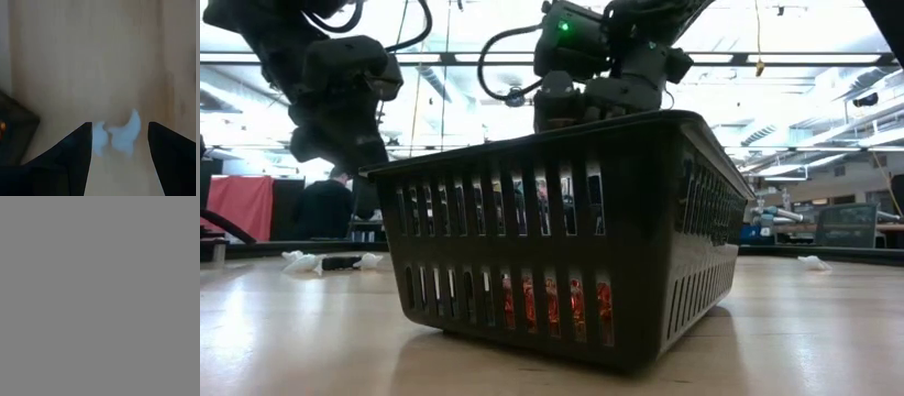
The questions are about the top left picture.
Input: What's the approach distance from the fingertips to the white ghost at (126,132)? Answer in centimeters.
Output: 2.3 centimetres
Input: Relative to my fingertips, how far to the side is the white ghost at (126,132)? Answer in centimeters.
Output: right by 0.8 centimetres
